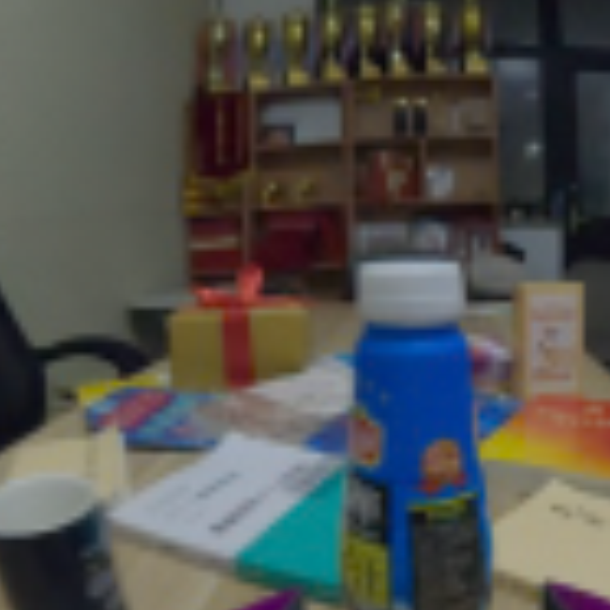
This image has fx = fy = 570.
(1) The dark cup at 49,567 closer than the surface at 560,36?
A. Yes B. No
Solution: A. Yes
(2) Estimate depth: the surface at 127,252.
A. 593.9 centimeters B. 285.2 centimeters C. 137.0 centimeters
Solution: B. 285.2 centimeters
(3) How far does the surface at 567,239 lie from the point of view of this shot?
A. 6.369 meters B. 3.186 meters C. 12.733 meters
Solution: B. 3.186 meters
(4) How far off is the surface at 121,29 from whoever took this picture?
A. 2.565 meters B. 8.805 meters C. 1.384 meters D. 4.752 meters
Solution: A. 2.565 meters
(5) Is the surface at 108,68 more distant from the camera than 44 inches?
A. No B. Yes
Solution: B. Yes
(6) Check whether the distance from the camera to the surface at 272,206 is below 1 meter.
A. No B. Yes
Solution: A. No
